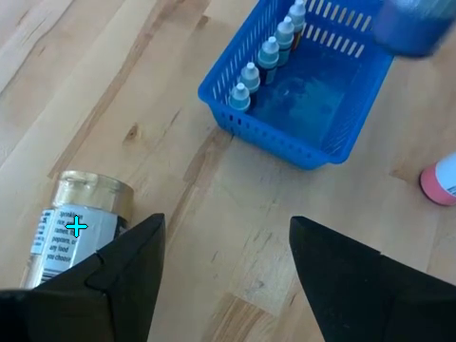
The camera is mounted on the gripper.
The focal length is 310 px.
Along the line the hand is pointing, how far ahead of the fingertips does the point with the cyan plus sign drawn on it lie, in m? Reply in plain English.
The approach-axis offset between the TCP and the point with the cyan plus sign drawn on it is 0.072 metres.
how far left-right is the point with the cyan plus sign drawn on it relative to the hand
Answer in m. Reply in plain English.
The sideways correction needed to align the end effector with the point with the cyan plus sign drawn on it is 0.088 metres left.
